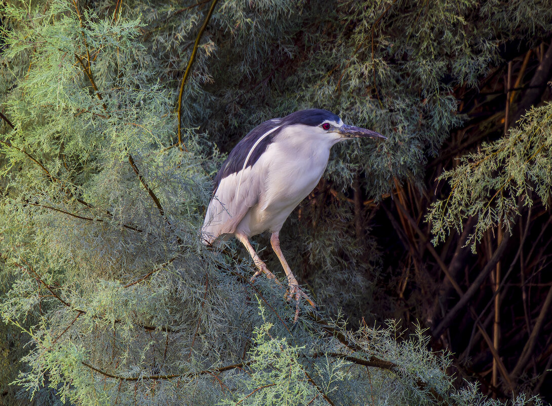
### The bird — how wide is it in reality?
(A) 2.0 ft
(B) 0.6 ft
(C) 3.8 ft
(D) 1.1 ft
(B) 0.6 ft

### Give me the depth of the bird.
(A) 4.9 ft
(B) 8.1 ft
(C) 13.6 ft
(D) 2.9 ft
(A) 4.9 ft

